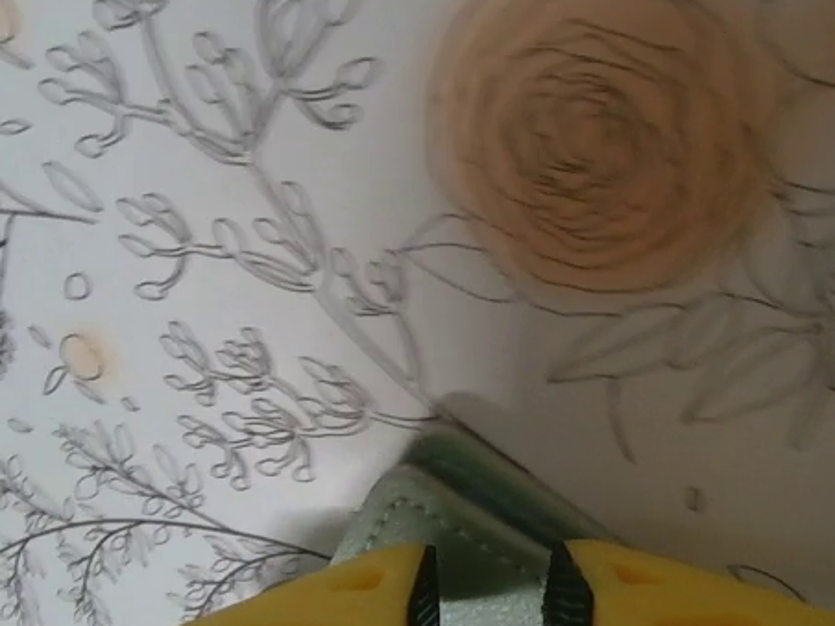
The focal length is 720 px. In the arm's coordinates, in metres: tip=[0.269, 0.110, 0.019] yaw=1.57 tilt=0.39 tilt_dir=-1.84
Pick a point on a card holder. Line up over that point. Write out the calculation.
Card holder: pixel (468, 510)
Spot straight below the gripper: (511, 556)
Offset right in the picture ≈ -0.007 m
Offset up in the picture ≈ 0.004 m
Picture right, in the arm's axes = (cos(yaw), sin(yaw)) = (cos(1.57), sin(1.57)) = (0.001, 1.000)
Picture up, in the arm's axes = (-sin(yaw), cos(yaw)) = (-1.000, 0.001)
Move = offset right × picture right + offset up × picture up = -0.007 × (0.001, 1.000) + 0.004 × (-1.000, 0.001) = (-0.004, -0.007) m
Target = tip + move = (0.269, 0.110) + (-0.004, -0.007) = (0.265, 0.103) m
Length of the move = √((-0.004)² + (-0.007)²) = 0.008 m
Lined up before moving (within 0.02 m)? 0.008 < 0.02, so yes
